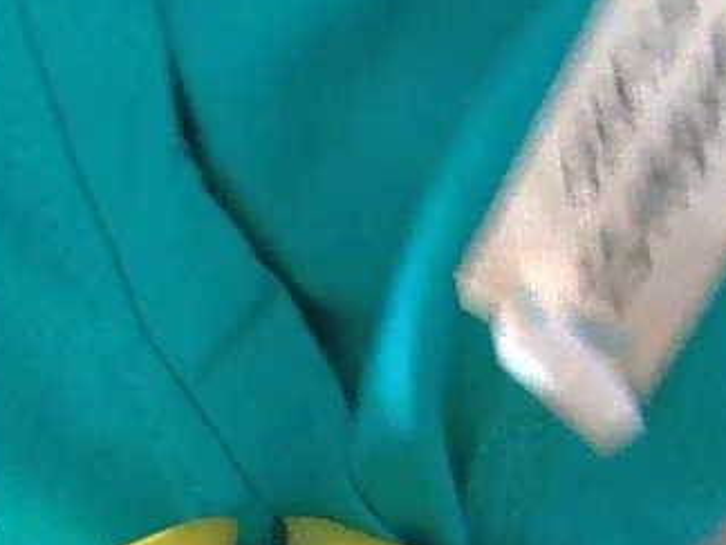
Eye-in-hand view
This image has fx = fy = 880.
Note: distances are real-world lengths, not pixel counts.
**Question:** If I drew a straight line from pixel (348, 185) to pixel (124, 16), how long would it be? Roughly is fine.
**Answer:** 3 cm

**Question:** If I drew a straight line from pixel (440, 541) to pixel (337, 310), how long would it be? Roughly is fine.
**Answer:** 3 cm

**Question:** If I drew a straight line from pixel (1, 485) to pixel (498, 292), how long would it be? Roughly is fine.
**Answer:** 7 cm

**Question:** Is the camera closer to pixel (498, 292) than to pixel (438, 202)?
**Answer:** Yes

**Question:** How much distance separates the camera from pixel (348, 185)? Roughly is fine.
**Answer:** 10 cm

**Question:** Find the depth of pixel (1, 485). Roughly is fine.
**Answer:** 11 cm

